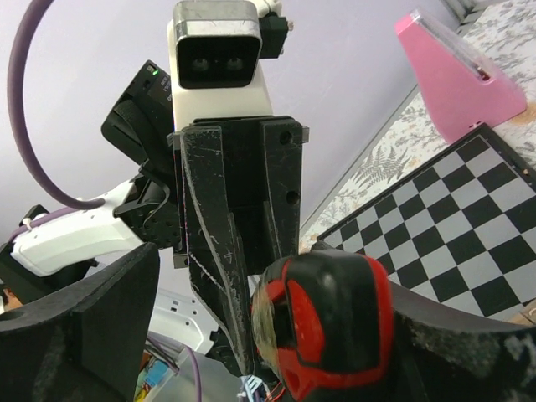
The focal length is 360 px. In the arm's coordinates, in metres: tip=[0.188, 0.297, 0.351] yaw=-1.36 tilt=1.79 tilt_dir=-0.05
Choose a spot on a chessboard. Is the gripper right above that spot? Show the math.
Chessboard: pixel (472, 232)
Where the gripper would land: below the picture
Error right in the picture ≈ 0.064 m
Error up in the picture ≈ 0.235 m
Picture right, in the arm's axes = (cos(yaw), sin(yaw)) = (cos(-1.36), sin(-1.36)) = (0.209, -0.978)
Picture up, in the arm's axes = (-sin(yaw), cos(yaw)) = (0.978, 0.209)
Move = error right × picture right + error up × picture up = 0.064 × (0.209, -0.978) + 0.235 × (0.978, 0.209) = (0.243, -0.013) m
New position = tip + move = (0.188, 0.297) + (0.243, -0.013) = (0.431, 0.284) m
Distance to move = √(0.243² + (-0.013)²) = 0.243 m
Lined up (within 0.02 m)? 0.243 ≥ 0.02, so no
